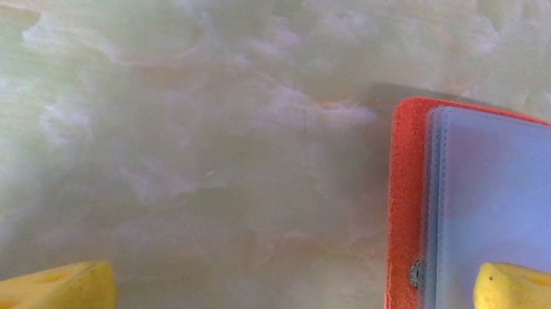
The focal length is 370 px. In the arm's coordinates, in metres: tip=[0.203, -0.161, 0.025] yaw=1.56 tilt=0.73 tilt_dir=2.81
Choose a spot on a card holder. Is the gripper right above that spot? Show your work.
Card holder: pixel (500, 188)
Going straight down, the gripper lands at: (282, 252)
Gap right in the image ≈ 0.063 m
Gap up in the image ≈ 0.020 m
Image right, in the arm's axes = (cos(yaw), sin(yaw)) = (cos(1.56), sin(1.56)) = (0.011, 1.000)
Image up, in the arm's axes = (-sin(yaw), cos(yaw)) = (-1.000, 0.011)
Move = gap right × image right + gap up × image up = 0.063 × (0.011, 1.000) + 0.020 × (-1.000, 0.011) = (-0.019, 0.063) m
Goal = tip + move = (0.203, -0.161) + (-0.019, 0.063) = (0.184, -0.098) m
Length of the move = √((-0.019)² + 0.063²) = 0.066 m
Lined up (within 0.02 m)? 0.066 ≥ 0.02, so no
